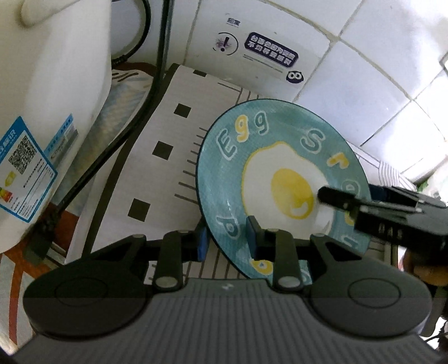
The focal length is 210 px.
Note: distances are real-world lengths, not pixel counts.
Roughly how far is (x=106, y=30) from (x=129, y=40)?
110 mm

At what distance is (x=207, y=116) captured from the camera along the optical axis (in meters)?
0.205

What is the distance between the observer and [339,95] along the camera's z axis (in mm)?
220

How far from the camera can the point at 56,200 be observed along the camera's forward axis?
0.125 m

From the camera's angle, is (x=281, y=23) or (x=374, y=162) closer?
(x=281, y=23)

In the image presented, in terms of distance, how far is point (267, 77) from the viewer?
0.739ft

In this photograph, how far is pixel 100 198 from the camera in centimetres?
14.1

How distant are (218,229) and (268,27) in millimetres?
198

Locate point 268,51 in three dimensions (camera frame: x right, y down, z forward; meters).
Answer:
(0.046, -0.137, 0.197)

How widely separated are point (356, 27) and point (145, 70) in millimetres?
238

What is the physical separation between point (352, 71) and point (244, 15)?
0.440 feet

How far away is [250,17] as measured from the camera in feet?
0.546

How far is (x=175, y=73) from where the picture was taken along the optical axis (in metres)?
0.212

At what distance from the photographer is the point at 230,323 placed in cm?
4.4

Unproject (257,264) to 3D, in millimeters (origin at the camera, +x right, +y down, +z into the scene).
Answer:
(23, 64, 144)

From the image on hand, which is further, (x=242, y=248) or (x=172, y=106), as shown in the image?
(x=172, y=106)

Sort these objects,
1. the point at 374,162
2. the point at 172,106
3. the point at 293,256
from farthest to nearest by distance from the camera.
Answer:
the point at 374,162, the point at 172,106, the point at 293,256

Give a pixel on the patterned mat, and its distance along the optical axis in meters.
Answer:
(157, 134), 0.181 meters
